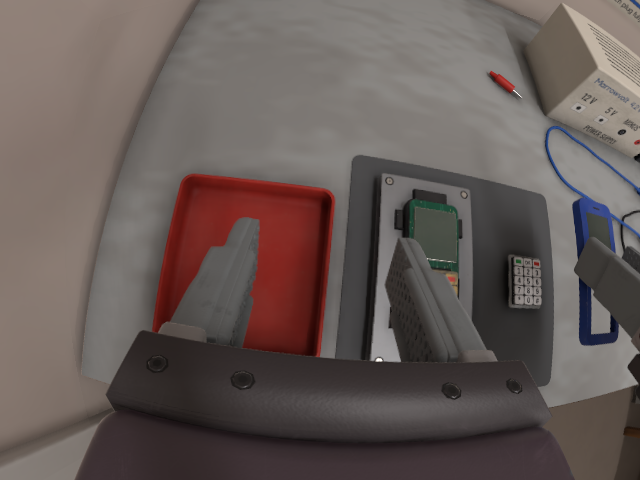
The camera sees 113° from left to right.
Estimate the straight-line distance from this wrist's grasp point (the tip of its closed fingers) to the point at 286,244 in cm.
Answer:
10.0

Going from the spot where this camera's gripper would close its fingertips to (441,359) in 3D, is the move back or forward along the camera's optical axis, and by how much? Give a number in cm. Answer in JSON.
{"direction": "back", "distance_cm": 6.9}

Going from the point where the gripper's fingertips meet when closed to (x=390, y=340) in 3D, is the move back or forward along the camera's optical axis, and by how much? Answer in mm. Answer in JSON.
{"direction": "forward", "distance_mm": 73}

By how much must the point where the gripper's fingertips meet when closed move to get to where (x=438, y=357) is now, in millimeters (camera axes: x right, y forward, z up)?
(31, -68, -27)

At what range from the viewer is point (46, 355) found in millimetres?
173

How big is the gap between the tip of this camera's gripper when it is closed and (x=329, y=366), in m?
0.092

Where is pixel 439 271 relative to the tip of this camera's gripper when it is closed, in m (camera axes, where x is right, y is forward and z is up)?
(0.086, 0.077, -0.017)

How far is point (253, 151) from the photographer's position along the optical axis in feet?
0.888

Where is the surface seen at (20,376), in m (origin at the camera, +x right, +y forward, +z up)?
(-0.205, 0.140, -0.093)

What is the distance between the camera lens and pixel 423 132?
0.295 metres

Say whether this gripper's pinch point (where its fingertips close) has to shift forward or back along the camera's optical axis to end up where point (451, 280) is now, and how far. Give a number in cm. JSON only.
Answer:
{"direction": "forward", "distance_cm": 7.1}

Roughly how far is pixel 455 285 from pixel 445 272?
1.3 cm

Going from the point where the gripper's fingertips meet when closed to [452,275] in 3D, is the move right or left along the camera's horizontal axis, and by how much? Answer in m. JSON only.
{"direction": "right", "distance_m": 0.095}

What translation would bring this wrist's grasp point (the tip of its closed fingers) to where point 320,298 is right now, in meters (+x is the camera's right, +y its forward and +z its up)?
(-0.002, 0.076, -0.035)

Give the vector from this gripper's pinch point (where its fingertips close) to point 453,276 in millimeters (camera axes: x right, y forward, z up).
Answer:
(96, 72, -20)

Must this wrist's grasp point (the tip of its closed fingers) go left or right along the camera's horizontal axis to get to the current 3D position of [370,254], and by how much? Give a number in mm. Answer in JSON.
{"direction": "right", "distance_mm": 37}

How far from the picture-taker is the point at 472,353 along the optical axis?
0.082 meters

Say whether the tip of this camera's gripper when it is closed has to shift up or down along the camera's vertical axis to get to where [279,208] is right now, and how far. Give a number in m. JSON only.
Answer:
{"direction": "up", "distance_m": 0.032}
